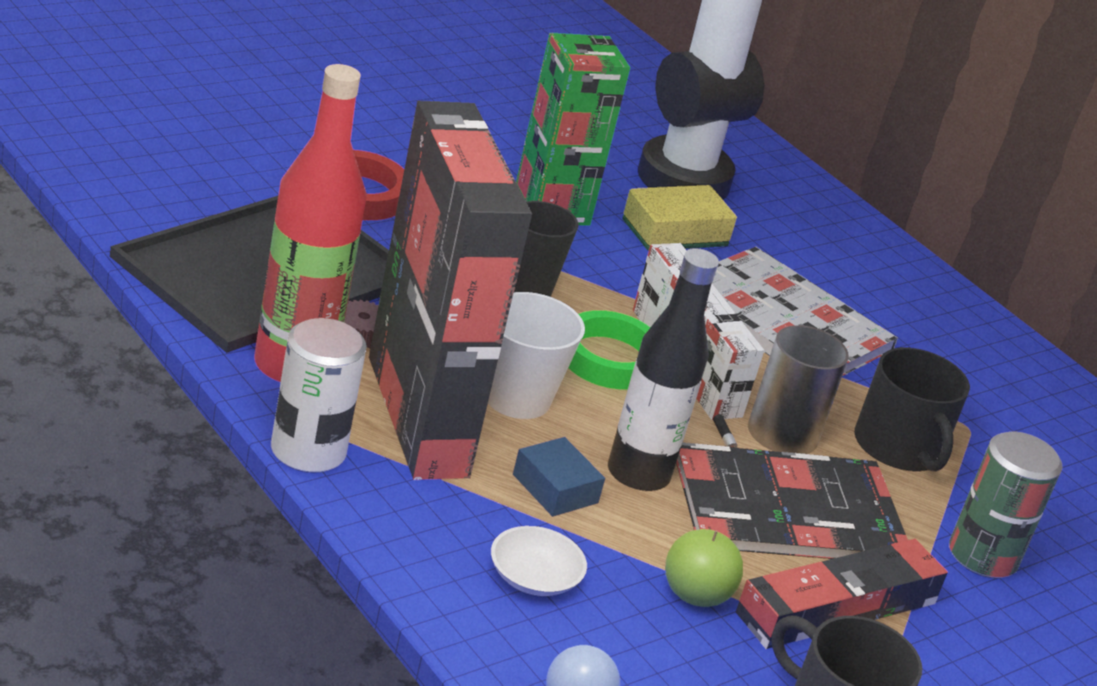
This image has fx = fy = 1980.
Q1. What's the extra depth of the sponge near (679, 217) beyond the bowl near (538, 560)?
A1. Estimated 0.46 m.

Q2. How long would a straight line from the battery near (724, 431) to the surface at (389, 63) be?
A2. Somewhere around 0.75 m.

Q3. depth from camera for the battery near (724, 431)
A3. 1.87 m from the camera.

Q4. So how far away from us is the block near (558, 476) in this picture?
A4. Estimated at 1.72 m.

Q5. What distance is the surface at (784, 120) from the camera at?
A5. Approximately 2.42 m.

Q6. Out of the surface at (908, 481) and the surface at (503, 195), which is closer in?
A6. I'd say the surface at (503, 195).

Q7. Find the depth of the surface at (616, 176).
A7. Close to 2.26 m.

Q8. Looking at this photo, is the surface at (563, 677) or the surface at (389, 63) farther from where the picture was taken?
A8. The surface at (389, 63) is farther.

